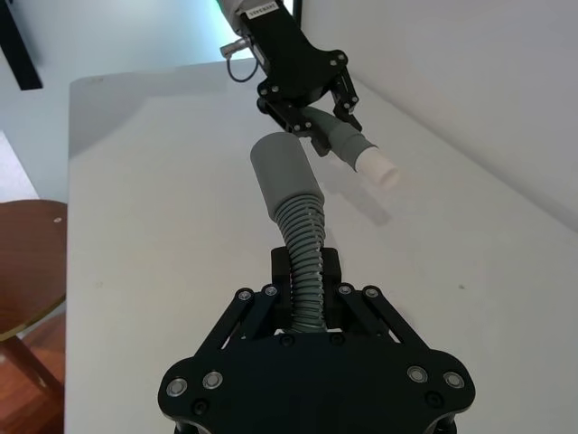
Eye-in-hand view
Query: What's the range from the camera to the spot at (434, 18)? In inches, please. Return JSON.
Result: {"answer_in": 20.3}
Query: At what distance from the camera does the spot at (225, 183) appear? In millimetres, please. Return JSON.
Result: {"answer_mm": 444}
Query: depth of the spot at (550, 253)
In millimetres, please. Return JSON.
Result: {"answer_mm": 375}
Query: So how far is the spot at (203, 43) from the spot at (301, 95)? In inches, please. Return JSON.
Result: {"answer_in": 26.0}
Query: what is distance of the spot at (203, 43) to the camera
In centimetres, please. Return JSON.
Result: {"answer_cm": 83.8}
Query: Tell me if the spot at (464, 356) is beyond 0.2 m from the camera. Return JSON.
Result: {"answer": true}
